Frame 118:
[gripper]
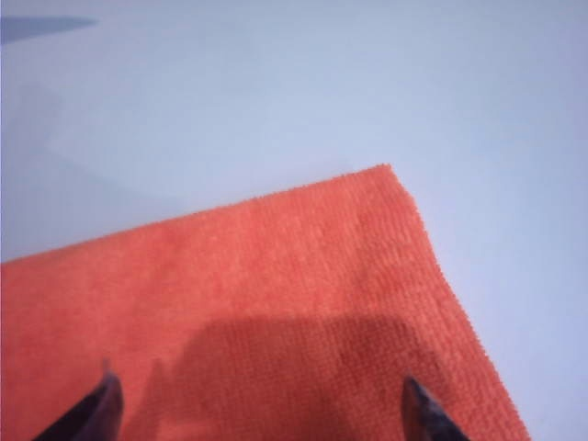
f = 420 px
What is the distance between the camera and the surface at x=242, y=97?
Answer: 0.209 meters
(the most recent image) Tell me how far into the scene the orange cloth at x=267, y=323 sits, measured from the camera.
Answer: 0.138 meters
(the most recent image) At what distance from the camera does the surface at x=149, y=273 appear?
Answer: 0.149 meters
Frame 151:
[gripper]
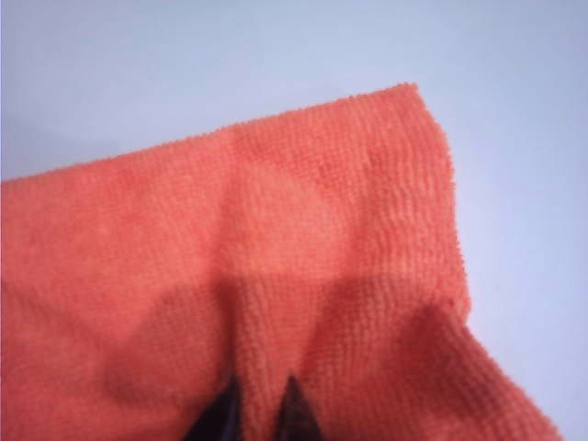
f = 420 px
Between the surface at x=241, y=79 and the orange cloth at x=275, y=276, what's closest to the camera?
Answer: the orange cloth at x=275, y=276
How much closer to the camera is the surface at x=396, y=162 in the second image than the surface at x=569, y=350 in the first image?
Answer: 0.035 meters
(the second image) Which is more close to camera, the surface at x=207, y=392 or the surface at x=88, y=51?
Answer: the surface at x=207, y=392
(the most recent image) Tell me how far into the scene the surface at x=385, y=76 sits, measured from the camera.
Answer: 0.149 meters
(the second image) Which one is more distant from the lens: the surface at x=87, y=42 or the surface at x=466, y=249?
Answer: the surface at x=87, y=42
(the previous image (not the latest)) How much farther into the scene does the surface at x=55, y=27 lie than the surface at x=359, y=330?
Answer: 0.106 meters
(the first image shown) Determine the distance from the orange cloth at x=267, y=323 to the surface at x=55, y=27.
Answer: 0.217 meters
